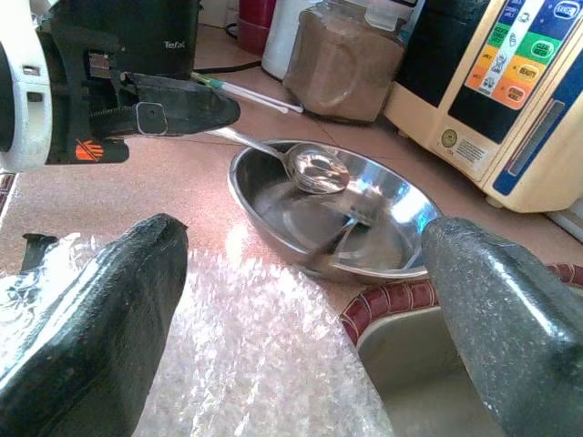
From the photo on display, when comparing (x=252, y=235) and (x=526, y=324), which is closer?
(x=526, y=324)

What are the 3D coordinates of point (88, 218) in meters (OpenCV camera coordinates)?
(-0.121, 0.003, 0.217)

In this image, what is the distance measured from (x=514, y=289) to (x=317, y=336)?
0.349 ft

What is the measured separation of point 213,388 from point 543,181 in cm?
33.5

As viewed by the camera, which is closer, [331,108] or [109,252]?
[109,252]

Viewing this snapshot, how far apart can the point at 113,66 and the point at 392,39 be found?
1.122 feet

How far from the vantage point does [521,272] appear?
6.6 cm

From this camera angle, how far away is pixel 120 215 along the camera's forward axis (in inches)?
8.91

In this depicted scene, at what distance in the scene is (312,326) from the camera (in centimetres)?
16.2

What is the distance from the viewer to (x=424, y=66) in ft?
1.37

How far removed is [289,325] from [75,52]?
14.9 centimetres

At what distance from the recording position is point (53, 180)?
24.0 cm

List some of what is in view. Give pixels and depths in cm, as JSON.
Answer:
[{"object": "spoon", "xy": [314, 168], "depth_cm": 29.9}]

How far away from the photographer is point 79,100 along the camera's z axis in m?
0.16

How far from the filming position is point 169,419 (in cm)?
11.4

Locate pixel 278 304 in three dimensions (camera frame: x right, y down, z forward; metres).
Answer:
(-0.005, 0.042, 0.165)

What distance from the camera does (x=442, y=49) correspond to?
15.53 inches

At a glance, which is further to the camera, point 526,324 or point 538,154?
point 538,154
